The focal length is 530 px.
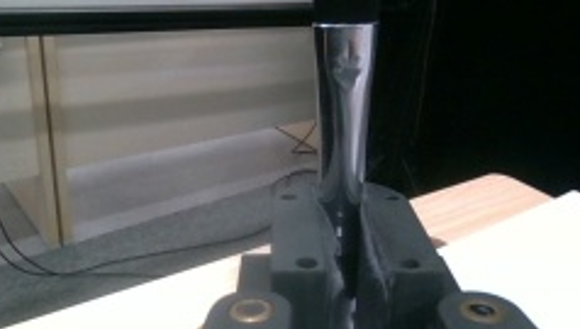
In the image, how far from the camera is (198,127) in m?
1.70

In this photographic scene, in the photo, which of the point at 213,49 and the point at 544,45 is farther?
the point at 213,49

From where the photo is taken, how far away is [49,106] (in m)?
1.33

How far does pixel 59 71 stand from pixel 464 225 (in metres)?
1.10

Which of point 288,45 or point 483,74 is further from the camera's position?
point 288,45

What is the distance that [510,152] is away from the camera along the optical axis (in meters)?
1.45

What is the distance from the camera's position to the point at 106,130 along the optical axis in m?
1.48

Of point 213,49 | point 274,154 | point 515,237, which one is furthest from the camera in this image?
point 274,154

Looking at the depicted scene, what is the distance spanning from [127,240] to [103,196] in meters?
0.18

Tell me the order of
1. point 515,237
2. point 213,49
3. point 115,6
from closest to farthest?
point 515,237 < point 115,6 < point 213,49

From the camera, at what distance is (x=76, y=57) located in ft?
4.40

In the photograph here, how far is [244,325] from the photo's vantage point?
6.6cm

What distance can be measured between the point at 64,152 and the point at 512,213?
1174 millimetres

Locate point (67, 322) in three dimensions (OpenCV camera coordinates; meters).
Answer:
(-0.168, 0.119, 0.388)

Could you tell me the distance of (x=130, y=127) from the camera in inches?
60.20

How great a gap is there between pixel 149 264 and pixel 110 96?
1.625 feet

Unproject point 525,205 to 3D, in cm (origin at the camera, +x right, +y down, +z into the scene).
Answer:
(29.4, 5.2, 66.0)

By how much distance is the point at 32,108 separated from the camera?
130.7cm

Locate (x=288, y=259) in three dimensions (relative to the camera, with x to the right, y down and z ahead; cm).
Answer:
(0.0, 1.5, 8.0)

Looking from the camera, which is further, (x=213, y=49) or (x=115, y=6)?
(x=213, y=49)

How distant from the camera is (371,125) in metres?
1.58

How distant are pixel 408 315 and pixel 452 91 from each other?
5.255 ft

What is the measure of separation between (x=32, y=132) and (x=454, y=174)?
3.922 ft
